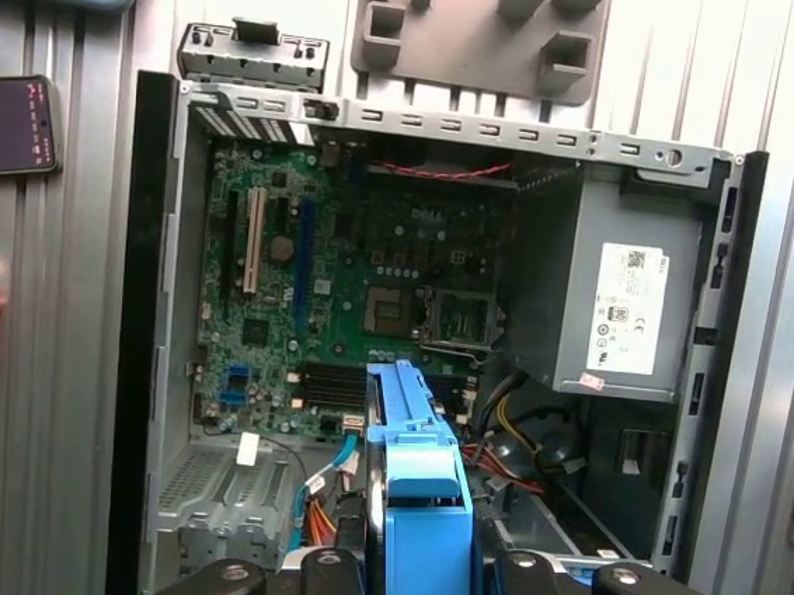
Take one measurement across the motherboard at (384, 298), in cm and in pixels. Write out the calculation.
Actual size ≈ 24.5 cm
Edges: (202, 283), (497, 308)
Apparent size = √((497 - 202)² + (308 - 283)²) = 296 px
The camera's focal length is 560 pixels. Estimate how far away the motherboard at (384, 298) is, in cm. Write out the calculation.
Depth = focal length × actual size / apparent size = 560 × 24.5 / 296 = 46.4 cm
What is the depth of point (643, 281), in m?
0.336
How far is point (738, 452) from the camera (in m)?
0.521
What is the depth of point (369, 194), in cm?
46.2
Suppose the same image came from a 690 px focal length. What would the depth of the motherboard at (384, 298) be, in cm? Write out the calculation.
Depth = focal length × actual size / apparent size = 690 × 24.5 / 296 = 57.1 cm
